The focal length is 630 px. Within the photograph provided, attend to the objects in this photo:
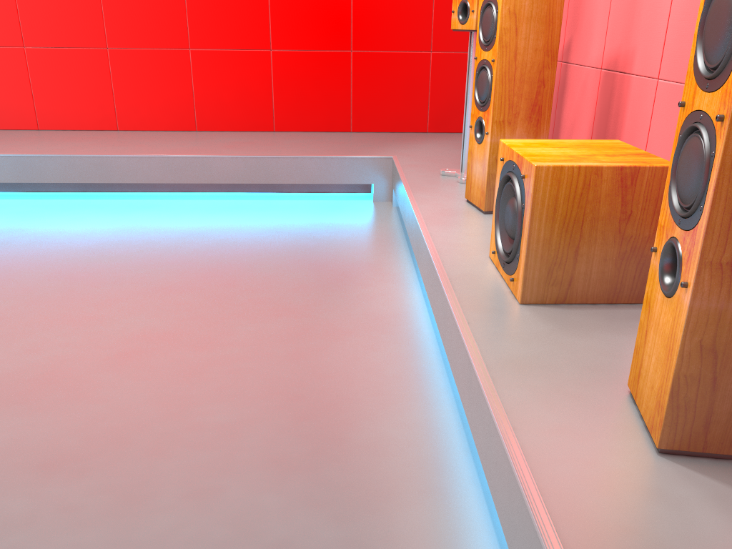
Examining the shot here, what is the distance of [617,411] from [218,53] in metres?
3.48

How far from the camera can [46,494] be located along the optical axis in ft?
4.30

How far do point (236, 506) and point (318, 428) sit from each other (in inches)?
12.1

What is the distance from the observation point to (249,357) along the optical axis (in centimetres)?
185

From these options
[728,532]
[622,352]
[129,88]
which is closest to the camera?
[728,532]

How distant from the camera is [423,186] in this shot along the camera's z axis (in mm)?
2792

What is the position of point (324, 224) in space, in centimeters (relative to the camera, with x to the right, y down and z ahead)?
(-20, -24, 308)

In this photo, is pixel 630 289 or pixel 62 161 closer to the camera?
pixel 630 289

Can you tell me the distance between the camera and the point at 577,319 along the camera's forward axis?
1.54 metres

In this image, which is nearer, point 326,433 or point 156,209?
point 326,433

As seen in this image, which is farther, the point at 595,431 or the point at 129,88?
the point at 129,88

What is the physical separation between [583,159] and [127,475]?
129 cm

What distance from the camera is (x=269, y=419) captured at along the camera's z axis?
1567 mm

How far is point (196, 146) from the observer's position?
3.61m

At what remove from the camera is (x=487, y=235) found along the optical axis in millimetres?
2150

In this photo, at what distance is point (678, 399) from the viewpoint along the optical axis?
102cm

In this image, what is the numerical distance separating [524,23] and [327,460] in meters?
1.60

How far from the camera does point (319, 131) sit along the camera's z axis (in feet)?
13.5

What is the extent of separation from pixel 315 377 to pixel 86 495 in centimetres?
65

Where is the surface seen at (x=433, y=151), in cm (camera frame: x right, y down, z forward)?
(38, -69, 356)

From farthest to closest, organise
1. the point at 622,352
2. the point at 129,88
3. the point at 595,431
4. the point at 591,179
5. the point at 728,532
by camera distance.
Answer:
1. the point at 129,88
2. the point at 591,179
3. the point at 622,352
4. the point at 595,431
5. the point at 728,532

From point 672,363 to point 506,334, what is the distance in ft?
1.59

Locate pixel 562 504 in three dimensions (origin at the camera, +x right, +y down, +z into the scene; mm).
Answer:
(294, 344, 948)
